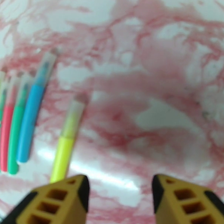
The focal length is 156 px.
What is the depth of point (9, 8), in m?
0.157
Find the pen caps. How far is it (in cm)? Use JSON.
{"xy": [77, 106], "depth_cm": 14.9}
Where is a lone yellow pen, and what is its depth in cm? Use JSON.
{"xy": [69, 141], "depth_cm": 14.3}
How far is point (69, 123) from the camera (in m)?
0.149
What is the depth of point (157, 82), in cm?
14.3
